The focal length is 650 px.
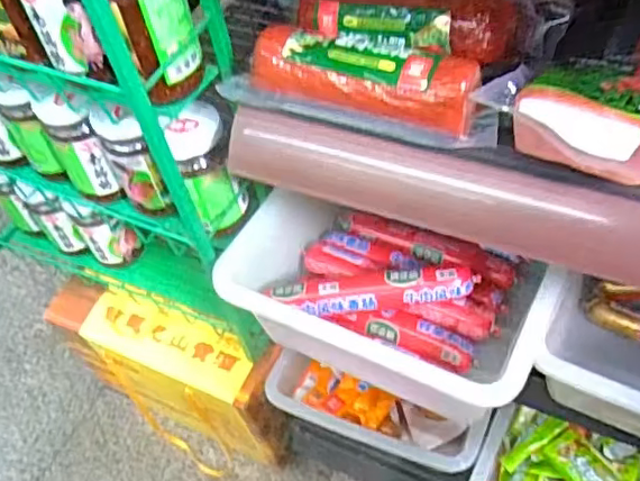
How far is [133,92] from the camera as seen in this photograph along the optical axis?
1.323 ft

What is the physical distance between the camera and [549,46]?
412 mm

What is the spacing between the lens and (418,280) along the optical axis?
52.9 cm

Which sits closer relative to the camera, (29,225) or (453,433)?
(453,433)

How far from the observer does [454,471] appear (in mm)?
640

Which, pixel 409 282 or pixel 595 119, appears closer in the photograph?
pixel 595 119

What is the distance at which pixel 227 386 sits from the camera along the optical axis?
70.9cm

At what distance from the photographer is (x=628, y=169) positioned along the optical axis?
1.093ft

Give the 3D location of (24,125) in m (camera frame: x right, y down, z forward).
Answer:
(-0.275, -0.107, 0.605)

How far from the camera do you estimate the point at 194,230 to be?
52.5 centimetres

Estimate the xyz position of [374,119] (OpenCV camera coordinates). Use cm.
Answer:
(3.4, -7.5, 40.2)

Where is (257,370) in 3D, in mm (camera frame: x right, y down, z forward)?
(-68, 143, 715)

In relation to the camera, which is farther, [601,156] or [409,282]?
[409,282]

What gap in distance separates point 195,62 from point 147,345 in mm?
406

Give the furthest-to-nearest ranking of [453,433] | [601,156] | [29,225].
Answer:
[29,225] > [453,433] > [601,156]

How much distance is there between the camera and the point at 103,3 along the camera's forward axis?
0.353 meters

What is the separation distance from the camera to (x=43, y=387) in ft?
3.286

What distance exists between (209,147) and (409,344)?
231mm

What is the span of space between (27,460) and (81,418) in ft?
0.290

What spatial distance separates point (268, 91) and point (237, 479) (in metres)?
0.618

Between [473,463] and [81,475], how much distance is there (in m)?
0.559

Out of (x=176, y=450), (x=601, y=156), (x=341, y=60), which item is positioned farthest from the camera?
(x=176, y=450)

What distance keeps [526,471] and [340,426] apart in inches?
7.69
